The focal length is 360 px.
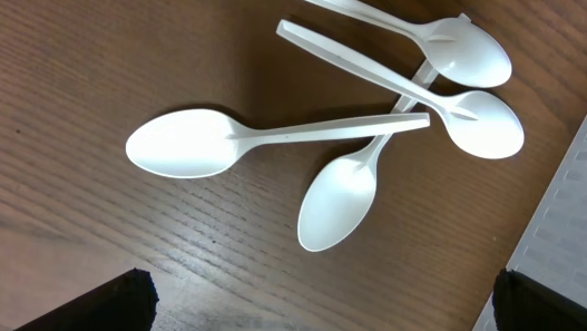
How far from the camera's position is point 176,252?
0.720 ft

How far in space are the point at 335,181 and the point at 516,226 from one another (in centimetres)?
12.7

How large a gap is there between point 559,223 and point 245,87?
0.201 m

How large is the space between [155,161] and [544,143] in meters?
0.238

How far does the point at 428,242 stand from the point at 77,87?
0.226m

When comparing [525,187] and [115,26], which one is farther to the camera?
[525,187]

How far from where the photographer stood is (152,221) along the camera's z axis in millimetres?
217

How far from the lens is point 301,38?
19.5 centimetres

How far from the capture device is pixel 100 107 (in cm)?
20.8

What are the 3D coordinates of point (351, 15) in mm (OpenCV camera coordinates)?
(34, -87, 206)

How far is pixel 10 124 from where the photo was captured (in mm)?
207

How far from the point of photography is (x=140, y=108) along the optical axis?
8.24 inches

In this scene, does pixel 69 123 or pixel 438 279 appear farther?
pixel 438 279

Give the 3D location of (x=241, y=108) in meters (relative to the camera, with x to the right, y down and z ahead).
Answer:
(-0.030, -0.033, 0.211)

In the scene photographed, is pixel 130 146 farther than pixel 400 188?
No

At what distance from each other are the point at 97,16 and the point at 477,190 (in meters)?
0.245

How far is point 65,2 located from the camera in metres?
0.201

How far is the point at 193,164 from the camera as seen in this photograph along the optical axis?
0.665 feet

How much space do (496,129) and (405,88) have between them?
64mm

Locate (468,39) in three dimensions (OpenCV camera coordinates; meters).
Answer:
(0.103, -0.074, 0.204)

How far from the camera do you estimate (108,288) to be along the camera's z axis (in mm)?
83
